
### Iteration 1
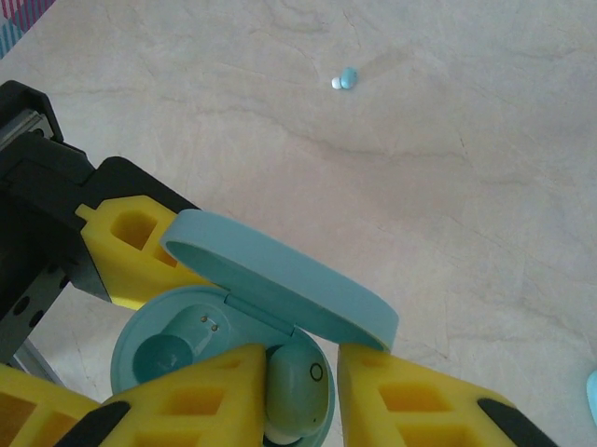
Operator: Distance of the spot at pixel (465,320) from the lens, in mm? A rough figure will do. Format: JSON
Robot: {"result_mm": 323}
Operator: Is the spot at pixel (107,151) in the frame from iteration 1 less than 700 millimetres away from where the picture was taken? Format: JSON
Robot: {"result": true}
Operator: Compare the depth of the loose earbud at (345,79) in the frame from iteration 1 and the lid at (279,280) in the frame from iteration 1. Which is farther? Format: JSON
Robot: {"result": "loose earbud"}

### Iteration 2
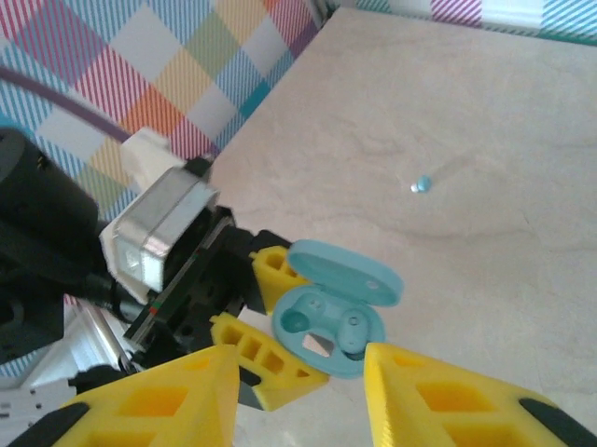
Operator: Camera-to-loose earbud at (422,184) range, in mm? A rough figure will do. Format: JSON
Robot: {"result_mm": 492}
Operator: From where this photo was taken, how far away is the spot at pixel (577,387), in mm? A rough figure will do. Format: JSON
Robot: {"result_mm": 348}
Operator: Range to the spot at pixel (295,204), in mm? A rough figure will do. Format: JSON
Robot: {"result_mm": 589}
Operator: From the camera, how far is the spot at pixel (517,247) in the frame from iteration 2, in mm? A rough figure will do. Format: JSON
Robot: {"result_mm": 420}
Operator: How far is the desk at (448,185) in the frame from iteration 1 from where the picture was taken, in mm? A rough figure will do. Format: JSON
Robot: {"result_mm": 347}
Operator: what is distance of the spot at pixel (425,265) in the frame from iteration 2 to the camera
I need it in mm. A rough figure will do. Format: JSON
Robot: {"result_mm": 459}
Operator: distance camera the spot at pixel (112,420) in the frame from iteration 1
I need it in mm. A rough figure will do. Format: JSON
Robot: {"result_mm": 58}
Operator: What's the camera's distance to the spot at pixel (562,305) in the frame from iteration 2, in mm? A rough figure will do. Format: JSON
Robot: {"result_mm": 379}
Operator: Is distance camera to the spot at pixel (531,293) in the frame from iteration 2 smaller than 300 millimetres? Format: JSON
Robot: {"result": false}
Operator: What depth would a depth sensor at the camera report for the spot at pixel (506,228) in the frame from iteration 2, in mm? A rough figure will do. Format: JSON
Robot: {"result_mm": 434}
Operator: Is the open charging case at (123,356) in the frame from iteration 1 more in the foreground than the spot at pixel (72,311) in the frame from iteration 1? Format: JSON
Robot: {"result": true}
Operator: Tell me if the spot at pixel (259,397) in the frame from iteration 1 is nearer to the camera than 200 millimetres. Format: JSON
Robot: {"result": true}
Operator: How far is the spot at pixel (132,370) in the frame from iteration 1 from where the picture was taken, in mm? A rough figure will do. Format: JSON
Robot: {"result_mm": 90}
